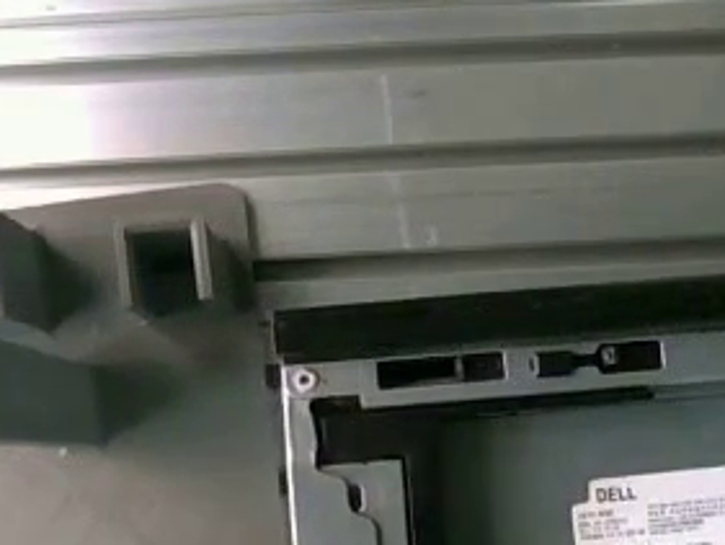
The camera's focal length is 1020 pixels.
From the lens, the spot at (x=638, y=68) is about 39.7 centimeters away.
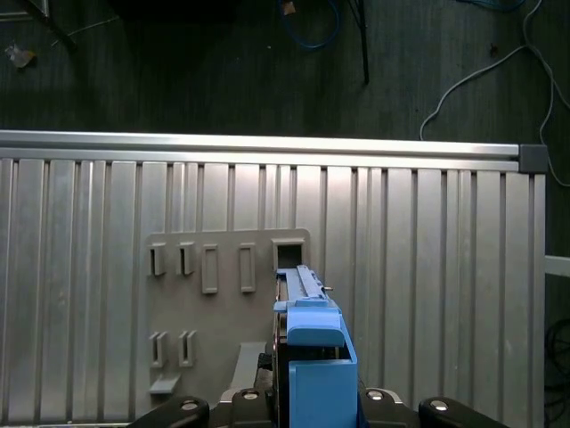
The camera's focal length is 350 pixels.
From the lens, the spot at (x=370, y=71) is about 130.4 centimeters away.
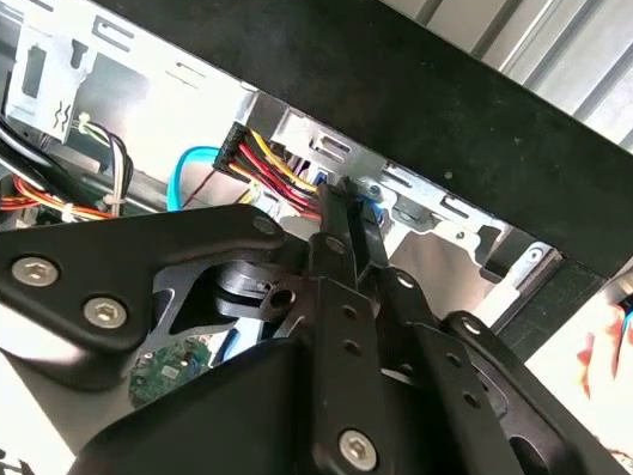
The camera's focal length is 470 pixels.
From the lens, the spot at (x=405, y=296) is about 12.5 centimeters away.
